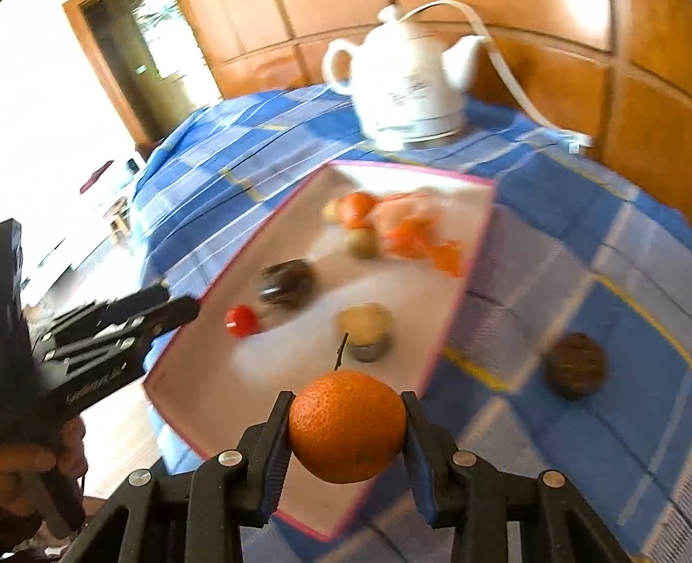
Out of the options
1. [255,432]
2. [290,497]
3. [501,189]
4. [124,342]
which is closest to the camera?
[255,432]

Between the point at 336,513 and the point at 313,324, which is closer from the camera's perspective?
the point at 336,513

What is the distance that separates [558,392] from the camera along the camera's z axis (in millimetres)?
155

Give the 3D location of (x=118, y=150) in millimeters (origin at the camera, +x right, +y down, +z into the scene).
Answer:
(-1820, -1131, 1852)

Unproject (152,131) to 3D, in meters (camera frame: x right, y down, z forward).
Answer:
(-2.483, -2.036, 3.123)

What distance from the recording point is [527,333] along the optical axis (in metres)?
0.18

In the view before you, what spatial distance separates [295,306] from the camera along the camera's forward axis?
24.7 cm

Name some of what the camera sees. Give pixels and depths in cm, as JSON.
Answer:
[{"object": "white ceramic kettle", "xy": [414, 80], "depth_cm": 30.4}, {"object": "pink-rimmed tray", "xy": [418, 309], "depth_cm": 21.7}]

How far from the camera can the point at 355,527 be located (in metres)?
0.14

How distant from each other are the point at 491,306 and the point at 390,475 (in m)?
0.13

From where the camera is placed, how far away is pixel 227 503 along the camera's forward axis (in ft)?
0.18

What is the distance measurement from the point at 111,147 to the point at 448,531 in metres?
2.87

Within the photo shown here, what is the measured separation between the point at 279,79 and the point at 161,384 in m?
0.99

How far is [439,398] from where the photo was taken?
0.577ft

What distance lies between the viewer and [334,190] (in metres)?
0.34

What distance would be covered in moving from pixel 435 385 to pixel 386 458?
0.334 feet

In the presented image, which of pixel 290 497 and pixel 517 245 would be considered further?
pixel 517 245

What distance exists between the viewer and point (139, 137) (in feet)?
6.29
